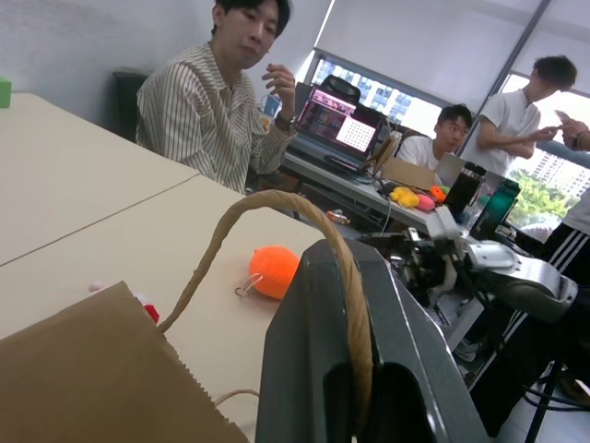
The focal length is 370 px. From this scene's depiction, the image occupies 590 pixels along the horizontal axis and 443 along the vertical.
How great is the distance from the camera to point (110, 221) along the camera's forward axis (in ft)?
1.525

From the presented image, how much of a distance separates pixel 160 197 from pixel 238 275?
214mm

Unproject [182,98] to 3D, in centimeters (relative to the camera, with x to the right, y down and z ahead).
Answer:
(-29.0, -34.3, 98.4)

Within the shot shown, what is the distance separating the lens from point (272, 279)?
40.9cm

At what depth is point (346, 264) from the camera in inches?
2.59

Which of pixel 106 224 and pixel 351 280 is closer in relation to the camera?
pixel 351 280

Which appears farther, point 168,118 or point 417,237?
point 168,118

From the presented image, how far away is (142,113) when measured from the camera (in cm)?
104.1

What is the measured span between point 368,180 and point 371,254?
1343mm

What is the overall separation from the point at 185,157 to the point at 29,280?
699mm

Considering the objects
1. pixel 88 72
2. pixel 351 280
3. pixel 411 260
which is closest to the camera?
pixel 351 280

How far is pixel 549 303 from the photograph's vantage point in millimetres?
395

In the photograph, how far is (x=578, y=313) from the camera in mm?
403

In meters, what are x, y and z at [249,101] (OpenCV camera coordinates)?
(-0.132, -0.397, 1.176)

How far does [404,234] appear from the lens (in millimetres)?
438

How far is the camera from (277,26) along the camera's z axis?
3.262ft

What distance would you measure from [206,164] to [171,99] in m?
0.196

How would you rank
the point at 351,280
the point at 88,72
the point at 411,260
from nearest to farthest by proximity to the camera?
the point at 351,280
the point at 411,260
the point at 88,72

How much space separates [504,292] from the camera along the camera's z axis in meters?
0.402

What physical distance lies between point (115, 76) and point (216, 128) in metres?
0.295

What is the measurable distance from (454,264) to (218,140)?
86.9cm

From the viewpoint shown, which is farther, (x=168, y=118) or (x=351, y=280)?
(x=168, y=118)

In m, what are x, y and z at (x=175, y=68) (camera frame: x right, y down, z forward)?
(-0.314, -0.430, 0.997)
